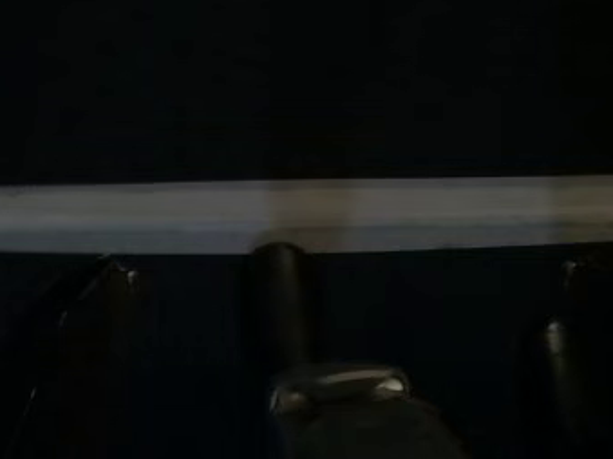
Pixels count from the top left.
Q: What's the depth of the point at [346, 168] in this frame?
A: It's 621 millimetres away.
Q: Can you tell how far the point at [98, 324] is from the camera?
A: Close to 91 millimetres.
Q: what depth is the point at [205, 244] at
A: The camera is 610 millimetres from the point at [205, 244].
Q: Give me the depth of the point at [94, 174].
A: Its depth is about 604 millimetres.
